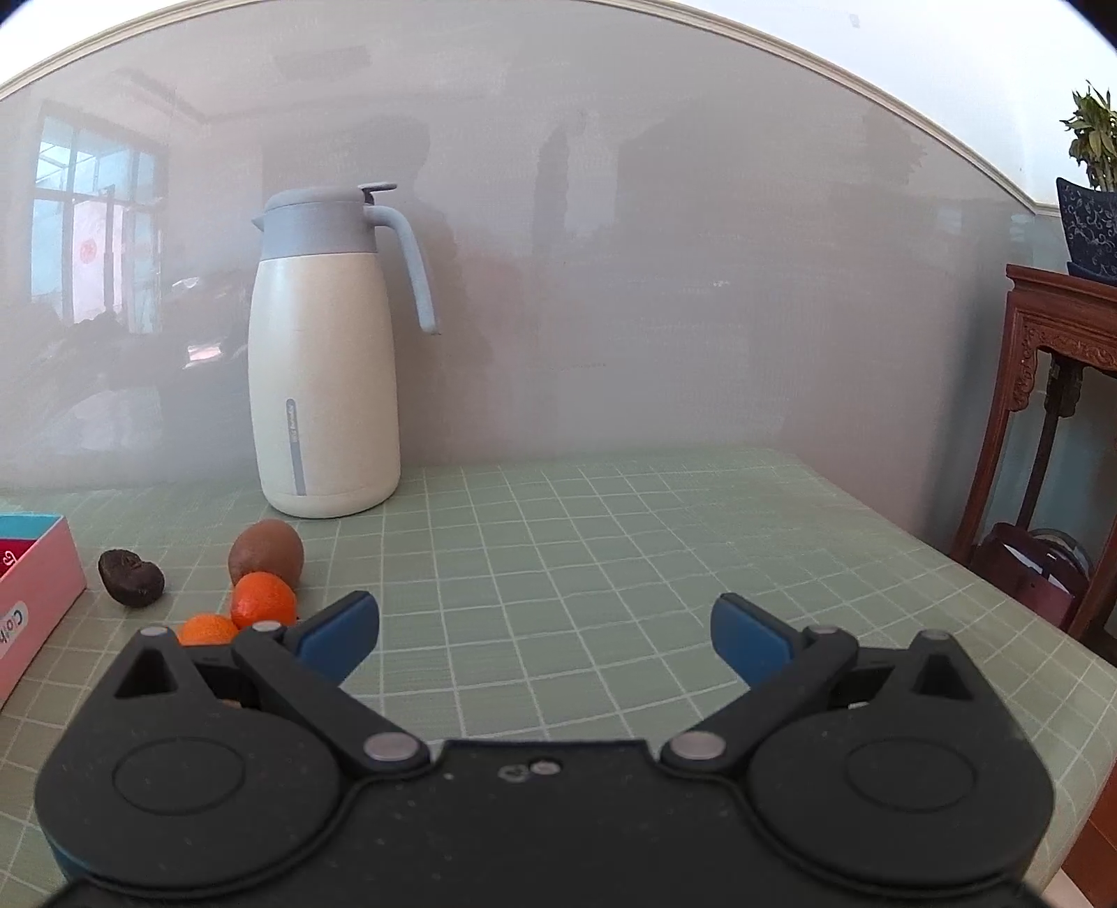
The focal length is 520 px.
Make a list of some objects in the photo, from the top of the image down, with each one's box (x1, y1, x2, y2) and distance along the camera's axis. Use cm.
1. white thermos jug: [248, 183, 437, 518], 35.4 cm
2. brown kiwi: [228, 519, 304, 589], 27.3 cm
3. dark purple fruit: [98, 549, 165, 609], 24.9 cm
4. orange tangerine: [230, 571, 297, 629], 23.4 cm
5. orange tangerine: [178, 613, 238, 645], 20.5 cm

